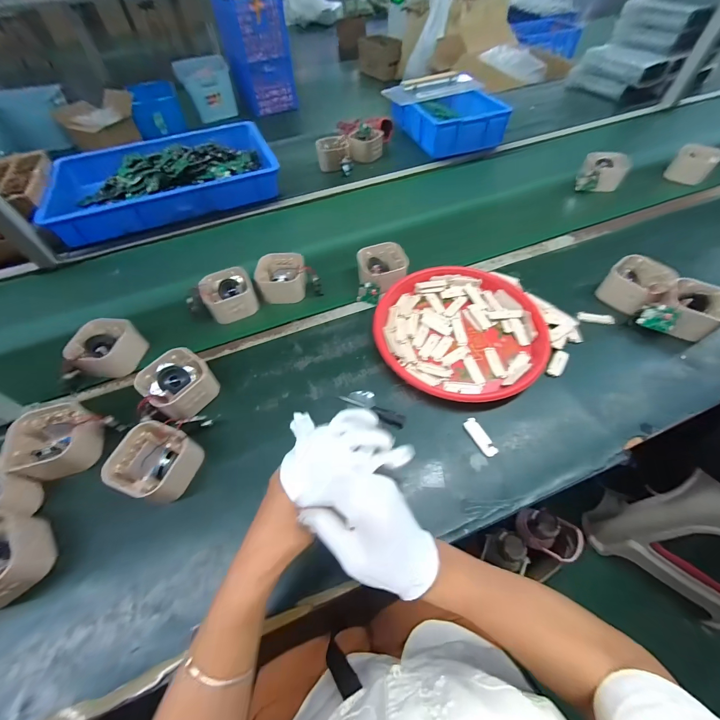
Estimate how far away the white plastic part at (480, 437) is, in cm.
47.1
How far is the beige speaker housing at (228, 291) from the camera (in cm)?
63.8
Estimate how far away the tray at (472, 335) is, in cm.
58.3
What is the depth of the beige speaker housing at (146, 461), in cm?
45.3
